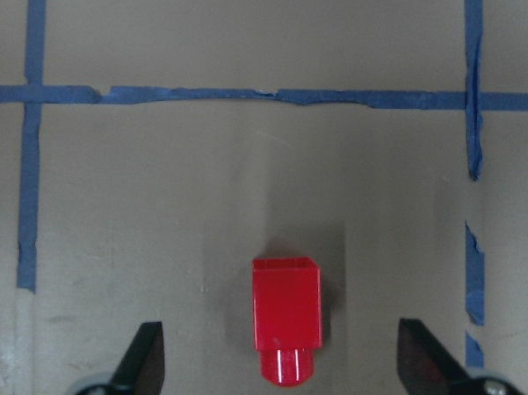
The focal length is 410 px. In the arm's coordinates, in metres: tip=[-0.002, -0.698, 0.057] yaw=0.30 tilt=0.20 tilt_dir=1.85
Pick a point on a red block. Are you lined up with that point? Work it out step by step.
Red block: pixel (286, 283)
Where the gripper would land: (274, 315)
Error right in the picture ~ 0.006 m
Error up in the picture ~ 0.015 m
Picture right, in the arm's axes = (cos(yaw), sin(yaw)) = (cos(0.30), sin(0.30)) = (0.955, 0.296)
Picture up, in the arm's axes = (-sin(yaw), cos(yaw)) = (-0.296, 0.955)
Move = error right * picture right + error up * picture up = 0.006 * (0.955, 0.296) + 0.015 * (-0.296, 0.955) = (0.001, 0.016) m
Goal = tip + move = (-0.002, -0.698) + (0.001, 0.016) = (-0.001, -0.682) m
Distance to move = sqrt(0.001**2 + 0.016**2) = 0.016 m
Lined up (within 0.02 m)? 0.016 < 0.02, so yes
